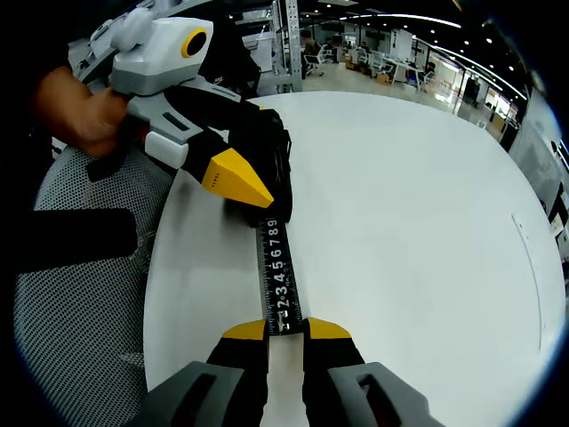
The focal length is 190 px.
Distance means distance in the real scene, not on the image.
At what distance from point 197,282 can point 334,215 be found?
0.460 ft

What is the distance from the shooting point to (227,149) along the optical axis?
119 millimetres

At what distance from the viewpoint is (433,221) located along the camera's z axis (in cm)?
16.2

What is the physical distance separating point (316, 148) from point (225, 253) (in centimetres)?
17.4

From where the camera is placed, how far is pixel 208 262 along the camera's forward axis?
159 mm

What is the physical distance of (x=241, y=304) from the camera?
137 mm

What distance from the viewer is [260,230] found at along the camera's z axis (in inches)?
5.83

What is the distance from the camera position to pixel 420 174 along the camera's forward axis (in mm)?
200

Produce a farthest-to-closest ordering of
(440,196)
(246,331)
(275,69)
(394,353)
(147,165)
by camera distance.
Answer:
1. (275,69)
2. (147,165)
3. (440,196)
4. (394,353)
5. (246,331)

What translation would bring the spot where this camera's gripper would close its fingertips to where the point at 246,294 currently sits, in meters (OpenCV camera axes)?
(-0.036, -0.007, 0.016)

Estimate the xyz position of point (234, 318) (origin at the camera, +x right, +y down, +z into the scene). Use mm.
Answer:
(-41, 72, 131)

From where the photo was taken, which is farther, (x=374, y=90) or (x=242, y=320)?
(x=374, y=90)

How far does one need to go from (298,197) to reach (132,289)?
210mm

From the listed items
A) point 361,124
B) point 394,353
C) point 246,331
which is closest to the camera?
point 246,331

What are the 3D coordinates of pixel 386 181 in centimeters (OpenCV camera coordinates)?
(11.7, -5.1, 19.4)

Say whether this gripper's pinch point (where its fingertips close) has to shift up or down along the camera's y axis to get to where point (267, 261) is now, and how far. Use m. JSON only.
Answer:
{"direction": "up", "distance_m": 0.036}

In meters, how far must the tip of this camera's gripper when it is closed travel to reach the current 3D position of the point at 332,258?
0.056

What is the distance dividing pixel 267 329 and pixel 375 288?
0.093 meters

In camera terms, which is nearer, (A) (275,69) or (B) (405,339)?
(B) (405,339)

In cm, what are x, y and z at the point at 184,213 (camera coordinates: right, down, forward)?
(-11.7, -1.5, 19.3)

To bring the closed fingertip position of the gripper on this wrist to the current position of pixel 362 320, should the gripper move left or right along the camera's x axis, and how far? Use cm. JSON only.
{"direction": "right", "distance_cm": 5.4}

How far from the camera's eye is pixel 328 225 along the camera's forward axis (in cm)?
17.0

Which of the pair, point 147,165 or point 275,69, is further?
point 275,69

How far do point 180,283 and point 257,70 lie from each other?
103.8cm

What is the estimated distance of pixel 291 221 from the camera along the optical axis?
0.572ft

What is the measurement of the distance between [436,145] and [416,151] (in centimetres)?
8.1

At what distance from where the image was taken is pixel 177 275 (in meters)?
0.153
